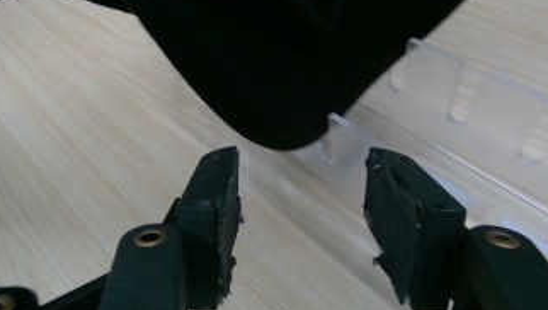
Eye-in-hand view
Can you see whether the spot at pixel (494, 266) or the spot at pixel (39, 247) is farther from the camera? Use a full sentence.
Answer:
For the spot at pixel (494, 266) versus the spot at pixel (39, 247), the deeper object is the spot at pixel (39, 247).
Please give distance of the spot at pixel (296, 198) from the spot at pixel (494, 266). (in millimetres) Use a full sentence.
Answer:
The spot at pixel (494, 266) lies at a distance from the spot at pixel (296, 198) of about 160 mm.
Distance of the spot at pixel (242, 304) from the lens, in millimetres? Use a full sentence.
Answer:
The distance from the camera to the spot at pixel (242, 304) is 190 mm.
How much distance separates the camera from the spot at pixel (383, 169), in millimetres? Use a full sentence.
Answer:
Looking through the camera, the spot at pixel (383, 169) is about 92 mm away.
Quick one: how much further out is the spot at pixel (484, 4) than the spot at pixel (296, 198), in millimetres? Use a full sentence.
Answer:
The spot at pixel (484, 4) sits deeper in the scene than the spot at pixel (296, 198), by 78 mm.
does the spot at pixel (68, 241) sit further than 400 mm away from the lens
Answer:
No
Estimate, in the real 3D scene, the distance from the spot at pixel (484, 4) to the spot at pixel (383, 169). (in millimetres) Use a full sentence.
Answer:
The estimated distance from the spot at pixel (383, 169) to the spot at pixel (484, 4) is 281 mm.
